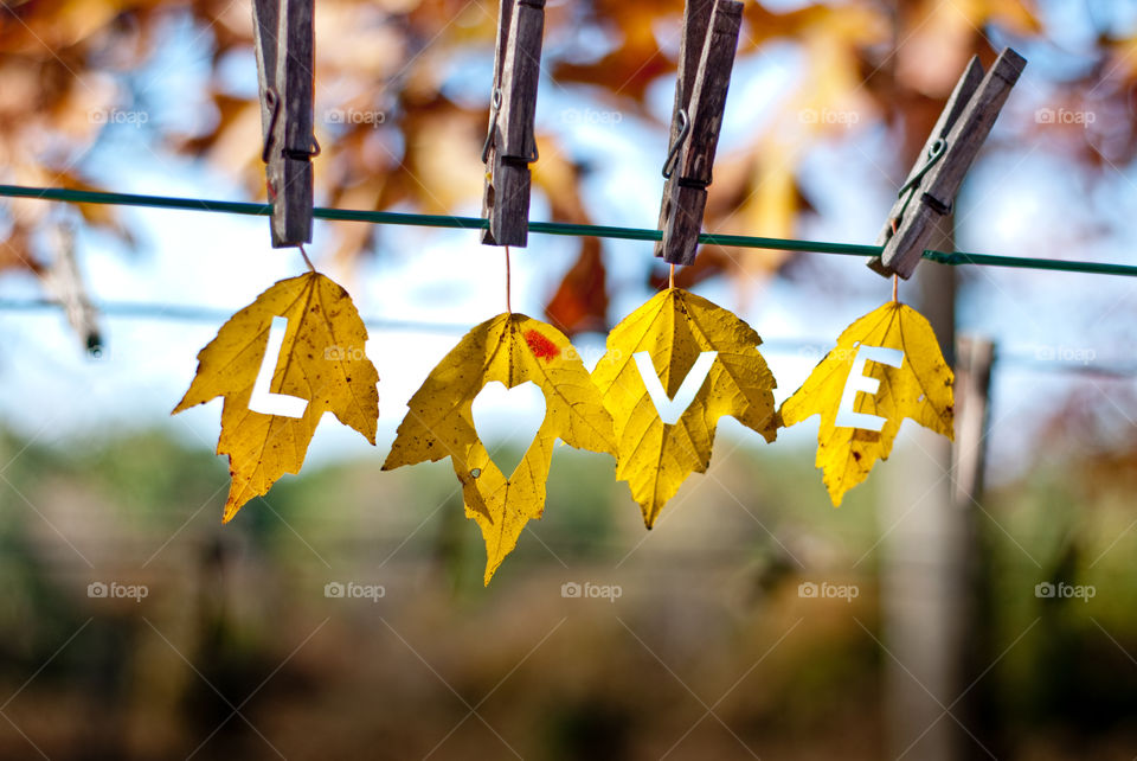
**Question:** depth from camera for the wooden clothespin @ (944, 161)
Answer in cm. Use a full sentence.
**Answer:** The depth at the wooden clothespin @ (944, 161) is 28.4cm.

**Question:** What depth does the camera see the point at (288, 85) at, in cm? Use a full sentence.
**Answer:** The point at (288, 85) lies at roughly 24.5cm from the camera.

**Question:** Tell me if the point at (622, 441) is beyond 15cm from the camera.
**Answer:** Yes.

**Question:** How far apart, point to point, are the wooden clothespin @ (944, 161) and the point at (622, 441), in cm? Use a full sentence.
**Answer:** As the crow flies, the wooden clothespin @ (944, 161) to the point at (622, 441) is 13.3cm.

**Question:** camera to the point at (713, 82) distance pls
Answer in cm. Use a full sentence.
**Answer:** The point at (713, 82) sits 25.9cm from the camera.

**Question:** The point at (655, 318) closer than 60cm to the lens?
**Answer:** Yes.

